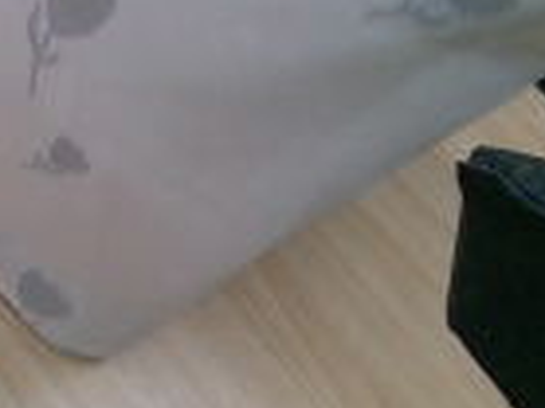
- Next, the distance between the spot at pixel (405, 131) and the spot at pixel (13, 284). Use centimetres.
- About 13.2 cm apart.
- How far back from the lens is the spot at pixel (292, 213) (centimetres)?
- Around 19.7 cm.
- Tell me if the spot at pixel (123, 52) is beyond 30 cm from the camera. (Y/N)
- N
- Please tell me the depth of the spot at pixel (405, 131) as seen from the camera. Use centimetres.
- About 17.4 cm.
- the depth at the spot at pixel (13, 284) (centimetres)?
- The camera is 24.9 cm from the spot at pixel (13, 284).
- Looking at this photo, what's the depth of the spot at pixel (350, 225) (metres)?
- Around 0.371 m.
